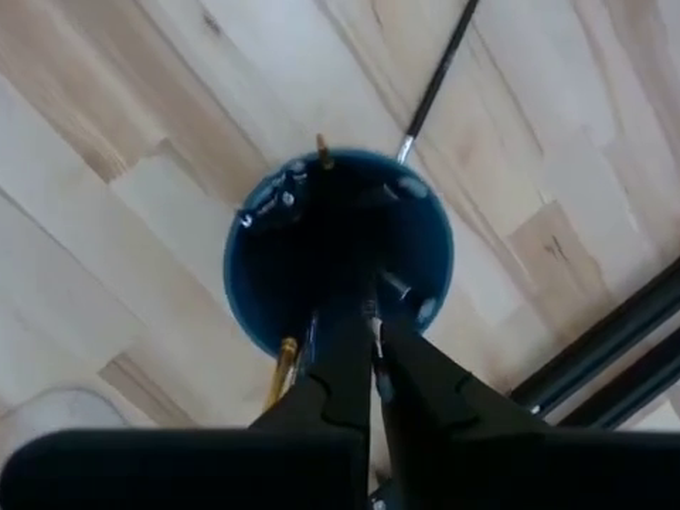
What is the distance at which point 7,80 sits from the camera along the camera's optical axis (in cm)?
23.5

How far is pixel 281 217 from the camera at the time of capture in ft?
0.519

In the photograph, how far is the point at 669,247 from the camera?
13.85 inches

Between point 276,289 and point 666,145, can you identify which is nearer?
point 276,289

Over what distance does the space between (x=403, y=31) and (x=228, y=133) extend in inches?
4.66

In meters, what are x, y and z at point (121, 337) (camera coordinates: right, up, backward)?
(-0.136, -0.051, -0.282)

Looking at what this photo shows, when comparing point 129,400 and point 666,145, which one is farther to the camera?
point 666,145

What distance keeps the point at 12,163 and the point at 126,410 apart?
0.164 metres

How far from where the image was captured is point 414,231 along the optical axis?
17.2cm

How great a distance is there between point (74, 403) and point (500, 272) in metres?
0.296

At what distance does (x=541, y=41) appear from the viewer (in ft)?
0.951

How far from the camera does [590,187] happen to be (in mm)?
324

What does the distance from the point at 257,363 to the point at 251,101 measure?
16.6 centimetres

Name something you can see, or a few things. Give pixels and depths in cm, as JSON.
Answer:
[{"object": "cup", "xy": [337, 255], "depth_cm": 17.2}]

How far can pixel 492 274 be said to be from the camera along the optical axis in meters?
0.325

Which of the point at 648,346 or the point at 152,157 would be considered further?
the point at 648,346

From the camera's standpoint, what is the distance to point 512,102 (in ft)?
0.971

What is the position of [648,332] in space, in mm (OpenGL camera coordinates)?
(229, -57, -344)
